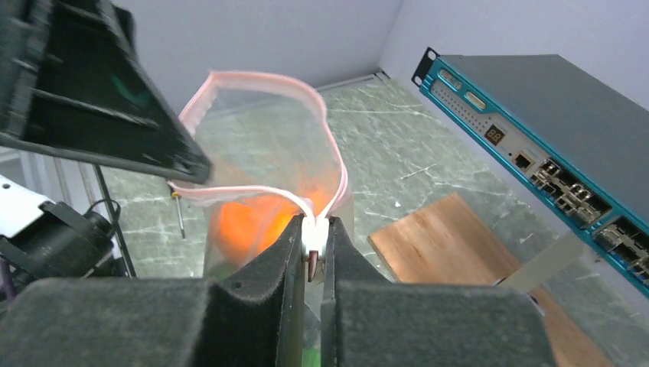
Operator: Is the surface at column 161, row 252 nearer the camera than the surface at column 265, row 33, or is it the reverse?
(A) the surface at column 265, row 33
(B) the surface at column 161, row 252
Robot: (B) the surface at column 161, row 252
Operator: Out of the surface at column 54, row 212 and the surface at column 626, row 185, which one is the farther away?
(A) the surface at column 54, row 212
(B) the surface at column 626, row 185
Robot: (A) the surface at column 54, row 212
Operator: Please report the distance between the lens and the surface at column 556, row 222.
(A) 66 centimeters
(B) 34 centimeters
Robot: (A) 66 centimeters
Operator: Which one is closer up, the surface at column 72, row 120 or the surface at column 368, row 141?
(A) the surface at column 368, row 141
(B) the surface at column 72, row 120
Robot: (B) the surface at column 72, row 120
